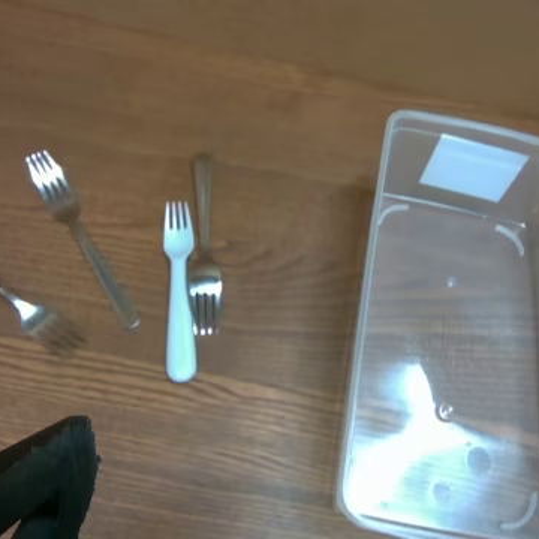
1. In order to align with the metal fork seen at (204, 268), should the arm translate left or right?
Left
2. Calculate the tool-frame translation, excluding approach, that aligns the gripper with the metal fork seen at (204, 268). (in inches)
Left by 4.4 inches; down by 4.3 inches
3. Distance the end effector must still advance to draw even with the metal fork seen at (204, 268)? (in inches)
11.9 inches
